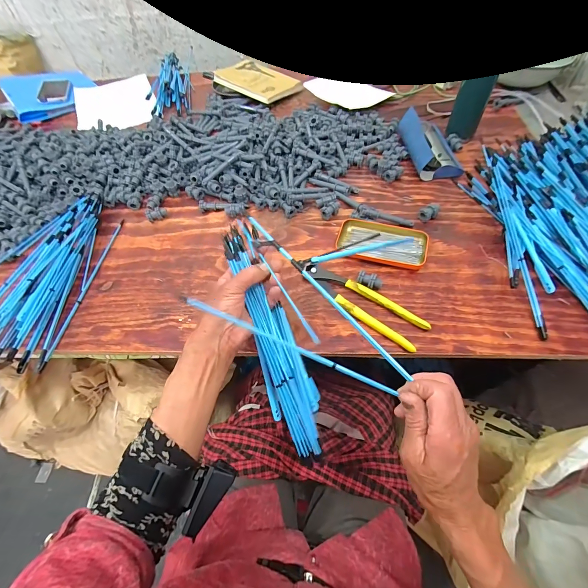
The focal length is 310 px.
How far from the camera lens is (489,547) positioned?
26.9 centimetres

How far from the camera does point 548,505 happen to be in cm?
59.1

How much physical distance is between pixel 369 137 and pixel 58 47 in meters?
2.318

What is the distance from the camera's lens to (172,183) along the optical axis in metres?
0.646

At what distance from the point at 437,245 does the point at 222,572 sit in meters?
0.525

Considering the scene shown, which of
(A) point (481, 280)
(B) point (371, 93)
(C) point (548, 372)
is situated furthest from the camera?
(C) point (548, 372)

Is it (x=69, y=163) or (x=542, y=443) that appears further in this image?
(x=69, y=163)

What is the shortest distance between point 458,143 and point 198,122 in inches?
25.10

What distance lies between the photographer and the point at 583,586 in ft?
1.486

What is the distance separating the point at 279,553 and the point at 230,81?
1.054 metres

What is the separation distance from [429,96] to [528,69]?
0.321m

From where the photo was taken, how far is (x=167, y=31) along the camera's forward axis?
5.875 ft

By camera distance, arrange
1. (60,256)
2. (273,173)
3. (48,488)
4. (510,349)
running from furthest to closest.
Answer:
(48,488) → (273,173) → (60,256) → (510,349)

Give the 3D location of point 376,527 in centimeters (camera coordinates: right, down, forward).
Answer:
(12.9, 36.5, 48.3)

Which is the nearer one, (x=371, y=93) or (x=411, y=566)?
(x=411, y=566)

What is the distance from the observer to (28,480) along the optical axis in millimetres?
1108

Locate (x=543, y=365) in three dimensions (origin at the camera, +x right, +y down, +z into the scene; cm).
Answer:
(76.4, 21.8, 94.9)

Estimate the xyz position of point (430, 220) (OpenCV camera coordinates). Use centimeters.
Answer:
(25.1, -13.6, 57.0)

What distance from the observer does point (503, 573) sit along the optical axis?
0.260 meters

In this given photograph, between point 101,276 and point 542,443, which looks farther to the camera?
point 101,276

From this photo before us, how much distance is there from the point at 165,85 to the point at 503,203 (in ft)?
3.057

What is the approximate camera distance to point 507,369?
1.012 metres

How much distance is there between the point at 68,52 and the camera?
193.4 centimetres
